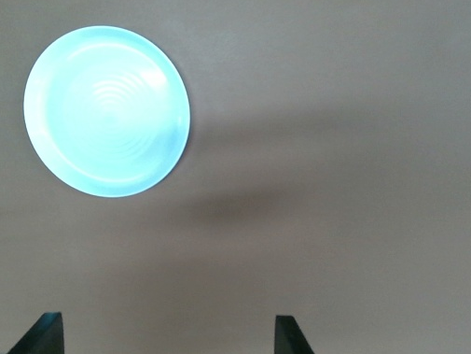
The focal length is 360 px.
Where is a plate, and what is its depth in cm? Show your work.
Location: (107, 106)
Opposite edges: (106, 26), (106, 196)
Size in the image = 196 − 26 = 170 px
Actual size ≈ 18.9 cm
Distance = focal length × actual size ÷ size in the image = 360 × 18.9 ÷ 170 = 40.0 cm
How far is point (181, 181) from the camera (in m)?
0.435
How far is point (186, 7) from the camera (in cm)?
38.4
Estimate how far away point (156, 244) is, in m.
0.458
